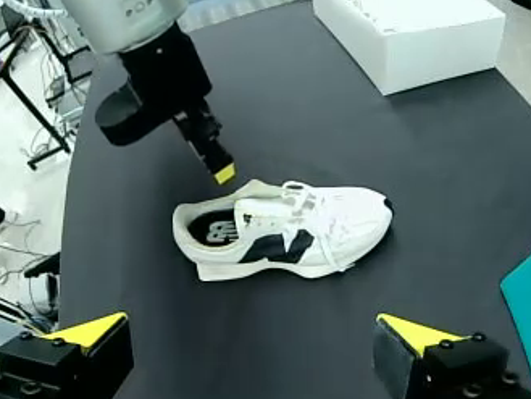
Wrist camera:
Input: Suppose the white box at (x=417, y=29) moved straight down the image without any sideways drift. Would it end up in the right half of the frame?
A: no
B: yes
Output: B
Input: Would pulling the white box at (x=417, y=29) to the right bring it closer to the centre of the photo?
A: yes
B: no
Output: B
